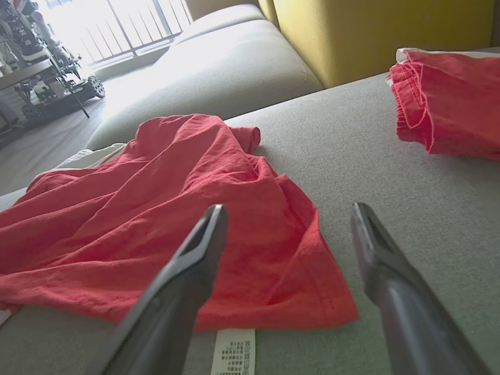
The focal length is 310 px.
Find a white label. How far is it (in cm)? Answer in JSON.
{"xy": [231, 365], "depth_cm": 16.4}
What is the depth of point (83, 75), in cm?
251.6
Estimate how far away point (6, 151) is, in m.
2.031
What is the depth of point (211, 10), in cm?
233.7
